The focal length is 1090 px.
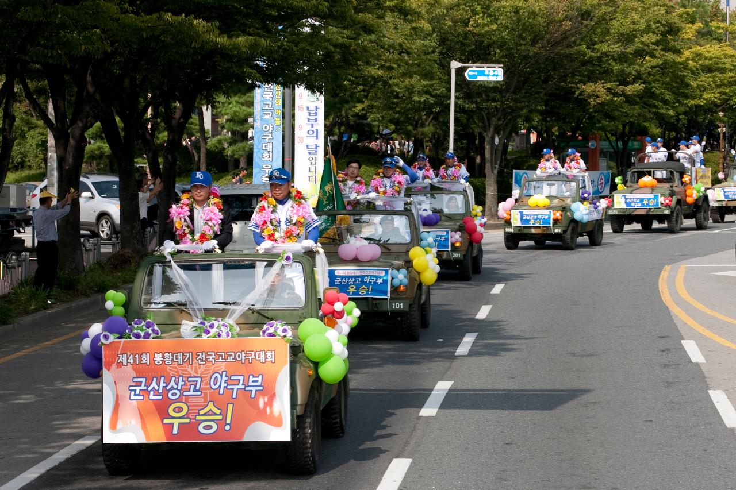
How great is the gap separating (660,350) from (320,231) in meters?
4.70

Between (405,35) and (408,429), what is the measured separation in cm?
3125

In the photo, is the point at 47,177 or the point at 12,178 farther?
the point at 12,178

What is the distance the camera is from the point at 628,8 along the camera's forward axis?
4669 cm

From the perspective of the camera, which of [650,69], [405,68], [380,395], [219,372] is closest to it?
[219,372]

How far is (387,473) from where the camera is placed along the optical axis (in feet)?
24.2

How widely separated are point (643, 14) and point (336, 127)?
572 inches

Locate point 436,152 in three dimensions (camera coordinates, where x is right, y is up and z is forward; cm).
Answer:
(331, 446, 5275)

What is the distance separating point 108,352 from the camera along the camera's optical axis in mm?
6859

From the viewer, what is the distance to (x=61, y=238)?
18.8 m

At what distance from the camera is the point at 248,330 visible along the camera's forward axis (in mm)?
7746

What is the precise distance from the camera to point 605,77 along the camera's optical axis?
44.8 m

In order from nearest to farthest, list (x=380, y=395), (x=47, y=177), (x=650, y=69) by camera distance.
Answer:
(x=380, y=395) < (x=47, y=177) < (x=650, y=69)

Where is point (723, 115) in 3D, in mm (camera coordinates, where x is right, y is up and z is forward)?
(22995, 8416, 70875)

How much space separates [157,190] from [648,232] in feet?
72.4

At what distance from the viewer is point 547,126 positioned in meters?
50.7

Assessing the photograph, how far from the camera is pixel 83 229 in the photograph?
1202 inches

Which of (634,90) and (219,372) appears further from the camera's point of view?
(634,90)

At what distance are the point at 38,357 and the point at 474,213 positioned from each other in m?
11.6

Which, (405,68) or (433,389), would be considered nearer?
(433,389)

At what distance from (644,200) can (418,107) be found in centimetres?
1072

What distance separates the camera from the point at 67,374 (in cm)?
1137

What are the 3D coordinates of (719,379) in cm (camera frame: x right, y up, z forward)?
(351, -135, 1094)
